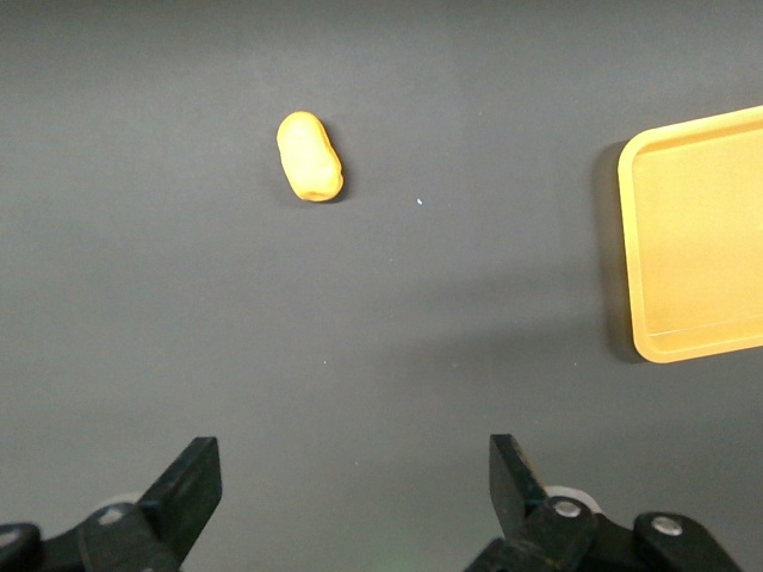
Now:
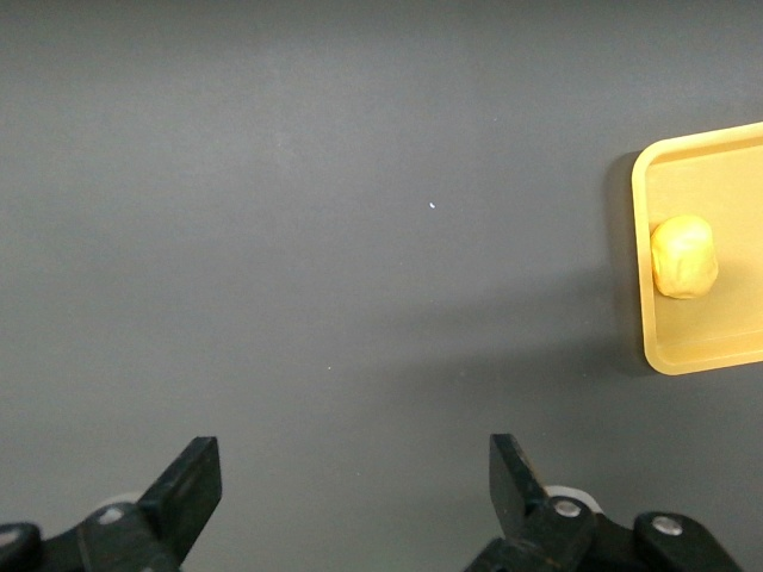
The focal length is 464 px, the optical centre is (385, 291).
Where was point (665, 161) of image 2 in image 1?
[653, 150]
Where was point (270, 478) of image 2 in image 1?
[271, 468]
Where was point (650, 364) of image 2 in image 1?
[639, 352]
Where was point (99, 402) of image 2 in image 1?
[106, 399]
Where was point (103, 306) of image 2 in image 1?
[105, 308]
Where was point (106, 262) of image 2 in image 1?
[106, 266]
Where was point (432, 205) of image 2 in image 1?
[419, 201]
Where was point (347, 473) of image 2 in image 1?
[345, 462]
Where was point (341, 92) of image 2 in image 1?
[326, 91]
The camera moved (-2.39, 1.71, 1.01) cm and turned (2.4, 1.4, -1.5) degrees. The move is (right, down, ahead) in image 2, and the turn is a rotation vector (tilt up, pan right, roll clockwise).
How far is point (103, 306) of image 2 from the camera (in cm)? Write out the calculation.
Same point in image 1: (105, 308)
Lens distortion: small
Without the rotation = (105, 308) rotated by (-2.4, -1.4, 1.5) degrees = (88, 320)
Disparity in x = 88 − 103 = -15 px
Pixels from centre = 88 − 385 = -297 px
Depth = (focal length × move right − pixels from centre × move ahead) / disparity = (464 × (-2.39) − (-297) × 1.01) / (-15) = (-1108.96 − (-299.97)) / (-15) = -808.99 / (-15) = 53.9 cm
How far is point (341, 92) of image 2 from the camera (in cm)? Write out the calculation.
Same point in image 1: (326, 91)
Lens distortion: small
Without the rotation = (326, 91) rotated by (-2.4, -1.4, 1.5) degrees = (320, 111)
Disparity in x = 320 − 341 = -21 px
Pixels from centre = 320 − 385 = -65 px
Depth = (focal length × move right − pixels from centre × move ahead) / disparity = (464 × (-2.39) − (-65) × 1.01) / (-21) = (-1108.96 − (-65.65)) / (-21) = -1043.31 / (-21) = 49.7 cm
